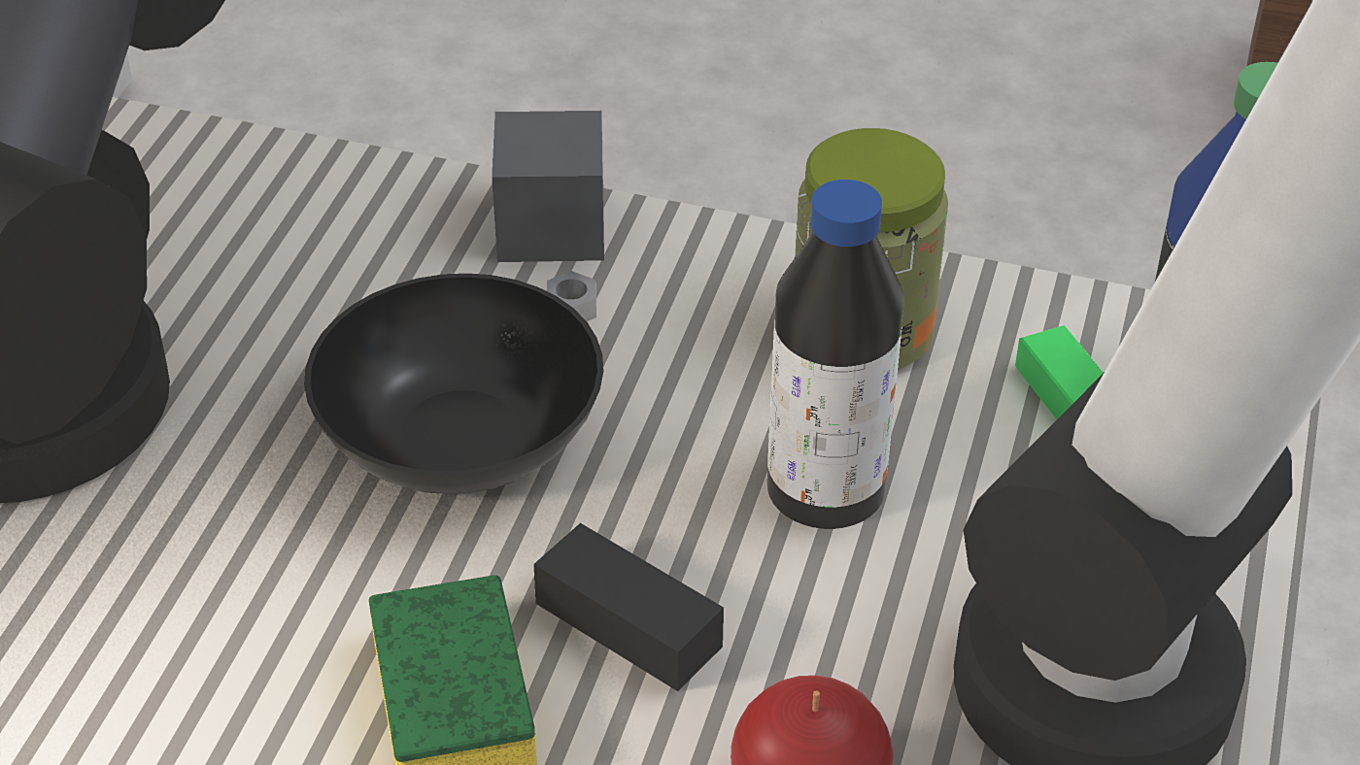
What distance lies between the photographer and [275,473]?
1062 mm

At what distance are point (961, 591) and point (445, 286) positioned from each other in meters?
0.30

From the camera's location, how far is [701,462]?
1.07 metres

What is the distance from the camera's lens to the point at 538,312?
1097 mm

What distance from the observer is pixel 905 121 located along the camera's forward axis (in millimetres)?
2589

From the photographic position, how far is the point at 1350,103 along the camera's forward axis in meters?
0.68

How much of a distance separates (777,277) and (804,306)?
0.711 feet

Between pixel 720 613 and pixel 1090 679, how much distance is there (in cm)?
16.3

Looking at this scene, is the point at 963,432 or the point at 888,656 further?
the point at 963,432

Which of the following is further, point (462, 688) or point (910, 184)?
point (910, 184)

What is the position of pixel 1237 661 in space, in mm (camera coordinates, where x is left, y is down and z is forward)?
(-237, 119, 934)

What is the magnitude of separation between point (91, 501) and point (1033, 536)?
1.505 ft

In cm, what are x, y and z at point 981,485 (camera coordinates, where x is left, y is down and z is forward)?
(-14.5, 5.0, 105.9)

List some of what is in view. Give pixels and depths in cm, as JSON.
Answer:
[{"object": "block", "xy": [629, 606], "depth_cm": 96.6}]

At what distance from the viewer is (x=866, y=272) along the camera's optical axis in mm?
947

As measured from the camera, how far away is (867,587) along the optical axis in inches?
39.77

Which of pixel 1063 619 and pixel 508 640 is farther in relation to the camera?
pixel 508 640

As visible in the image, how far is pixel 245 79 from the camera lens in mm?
2644
